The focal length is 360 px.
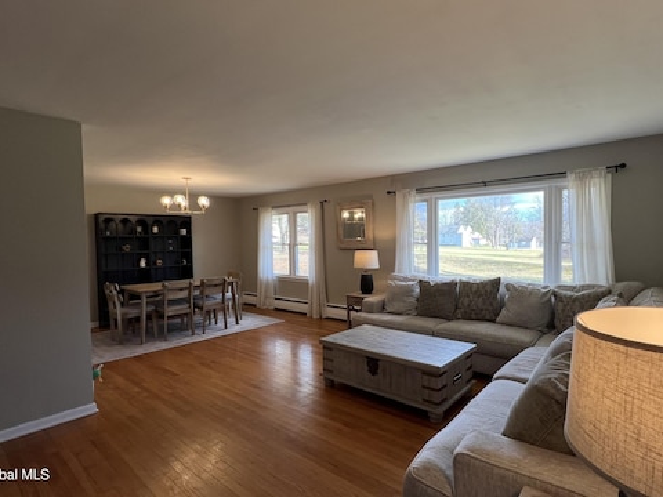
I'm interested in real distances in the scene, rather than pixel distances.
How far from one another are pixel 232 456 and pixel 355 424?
0.85m

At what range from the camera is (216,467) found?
229 centimetres

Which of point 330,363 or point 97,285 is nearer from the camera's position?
point 330,363

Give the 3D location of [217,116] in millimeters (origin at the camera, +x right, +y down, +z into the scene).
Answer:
(-827, -982, 2823)

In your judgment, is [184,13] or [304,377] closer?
[184,13]

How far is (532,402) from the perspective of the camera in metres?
1.28

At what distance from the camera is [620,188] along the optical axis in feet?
10.9

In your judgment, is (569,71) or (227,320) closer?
(569,71)

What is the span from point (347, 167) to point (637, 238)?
10.8 feet

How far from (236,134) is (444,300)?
2.75 meters

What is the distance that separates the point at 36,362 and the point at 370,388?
2477mm

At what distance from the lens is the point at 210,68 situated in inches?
80.5

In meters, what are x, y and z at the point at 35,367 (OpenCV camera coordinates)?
(-2.11, 0.86, 2.89)

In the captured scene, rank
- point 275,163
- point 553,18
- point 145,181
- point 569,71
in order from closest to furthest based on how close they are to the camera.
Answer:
point 553,18 < point 569,71 < point 275,163 < point 145,181

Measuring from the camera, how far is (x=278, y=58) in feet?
6.25

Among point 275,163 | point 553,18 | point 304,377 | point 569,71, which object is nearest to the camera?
point 553,18

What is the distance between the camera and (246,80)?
2.18m

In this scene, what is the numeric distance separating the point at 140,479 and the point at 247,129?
98.9 inches

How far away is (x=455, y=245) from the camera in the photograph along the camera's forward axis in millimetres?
4680

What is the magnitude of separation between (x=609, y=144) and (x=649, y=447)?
12.9 feet

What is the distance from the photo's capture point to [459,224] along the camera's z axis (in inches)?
182

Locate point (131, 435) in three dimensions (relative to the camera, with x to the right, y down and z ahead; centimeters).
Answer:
(-138, 132, 275)

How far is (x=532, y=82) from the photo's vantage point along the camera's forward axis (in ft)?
6.75
